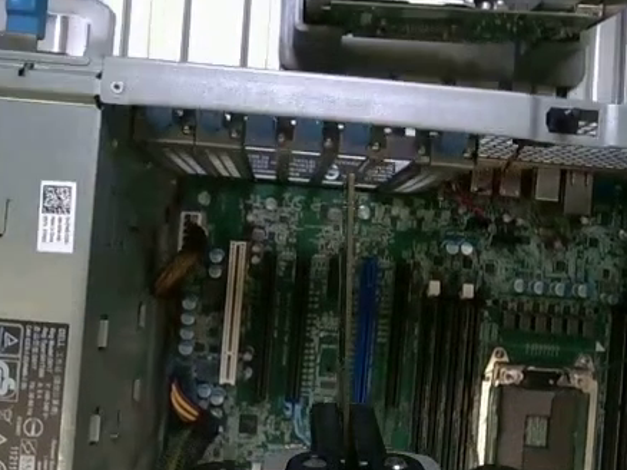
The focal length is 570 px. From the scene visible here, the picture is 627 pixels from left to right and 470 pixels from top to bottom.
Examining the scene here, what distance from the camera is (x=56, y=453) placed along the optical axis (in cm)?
19.7

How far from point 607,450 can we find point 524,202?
16.7 centimetres

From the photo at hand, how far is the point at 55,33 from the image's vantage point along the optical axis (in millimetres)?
224

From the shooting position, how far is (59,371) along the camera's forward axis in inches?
7.81

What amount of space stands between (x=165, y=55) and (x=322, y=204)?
14.3 cm

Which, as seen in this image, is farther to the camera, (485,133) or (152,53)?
(152,53)

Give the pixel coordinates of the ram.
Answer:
(348, 288)

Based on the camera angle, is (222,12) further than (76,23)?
Yes

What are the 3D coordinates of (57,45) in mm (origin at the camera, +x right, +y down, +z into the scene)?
(-103, -76, 224)

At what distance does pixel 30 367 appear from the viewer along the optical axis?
0.645 ft

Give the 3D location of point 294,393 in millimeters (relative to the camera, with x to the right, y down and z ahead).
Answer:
(-12, 96, 340)

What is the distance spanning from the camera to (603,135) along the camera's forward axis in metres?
0.212

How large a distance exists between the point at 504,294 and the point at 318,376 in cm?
12.9

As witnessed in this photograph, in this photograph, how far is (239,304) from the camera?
334 mm

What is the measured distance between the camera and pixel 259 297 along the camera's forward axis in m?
0.348

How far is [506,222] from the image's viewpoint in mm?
361

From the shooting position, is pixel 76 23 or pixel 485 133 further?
pixel 76 23

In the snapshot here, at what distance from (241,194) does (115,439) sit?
16.1 cm
